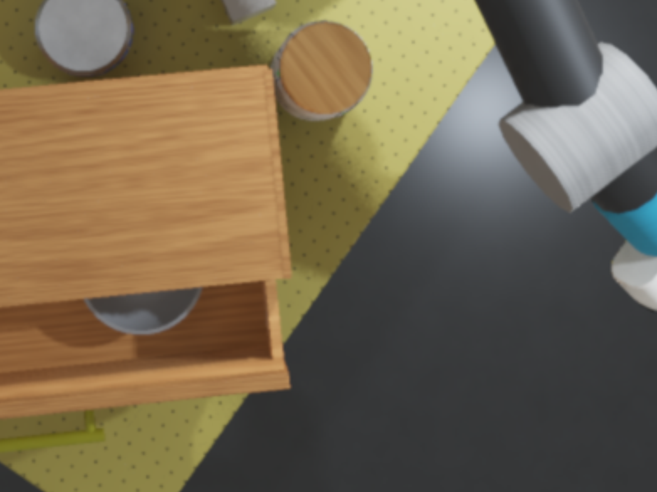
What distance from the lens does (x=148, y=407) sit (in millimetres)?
1181

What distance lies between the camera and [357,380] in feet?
6.26

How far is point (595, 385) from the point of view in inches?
76.49

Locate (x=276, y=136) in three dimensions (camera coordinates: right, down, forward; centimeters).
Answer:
(-3.9, -8.2, 95.5)

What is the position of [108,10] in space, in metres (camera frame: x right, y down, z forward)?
(-0.194, -0.207, 1.115)

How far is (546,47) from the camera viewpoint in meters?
0.90

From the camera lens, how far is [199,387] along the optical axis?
97.2 cm

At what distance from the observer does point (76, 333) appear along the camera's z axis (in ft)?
3.46

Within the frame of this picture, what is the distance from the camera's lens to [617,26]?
1904 mm

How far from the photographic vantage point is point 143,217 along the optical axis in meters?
0.95

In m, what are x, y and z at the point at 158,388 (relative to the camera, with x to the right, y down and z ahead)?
(-0.128, 0.107, 0.970)

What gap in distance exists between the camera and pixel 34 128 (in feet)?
3.08
